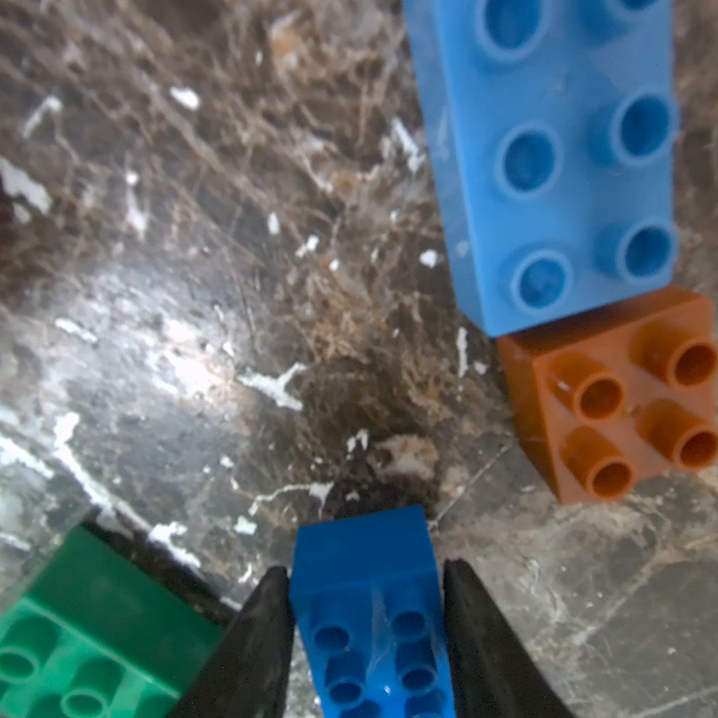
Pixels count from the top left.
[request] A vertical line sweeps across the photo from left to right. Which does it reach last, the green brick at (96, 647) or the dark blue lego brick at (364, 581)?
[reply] the dark blue lego brick
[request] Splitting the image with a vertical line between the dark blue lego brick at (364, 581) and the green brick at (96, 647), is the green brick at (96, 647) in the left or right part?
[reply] left
